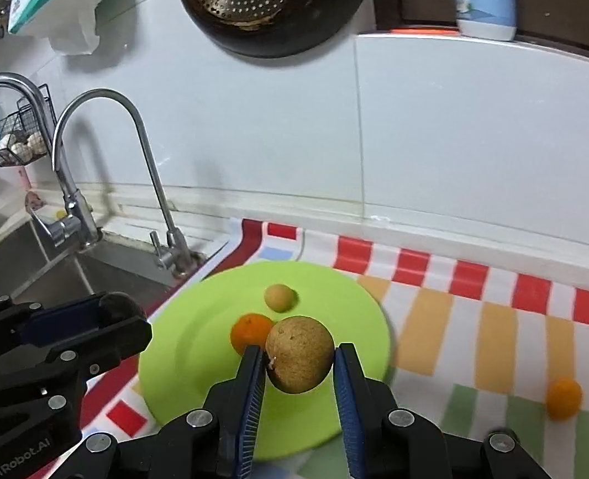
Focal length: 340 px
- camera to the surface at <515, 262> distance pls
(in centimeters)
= 30.0
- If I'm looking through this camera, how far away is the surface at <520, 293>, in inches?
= 11.6
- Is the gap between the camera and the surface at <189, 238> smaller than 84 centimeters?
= Yes.
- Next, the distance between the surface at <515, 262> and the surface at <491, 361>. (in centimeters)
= 11.8
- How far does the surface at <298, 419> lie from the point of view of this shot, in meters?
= 0.217
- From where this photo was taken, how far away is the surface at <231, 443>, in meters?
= 0.068
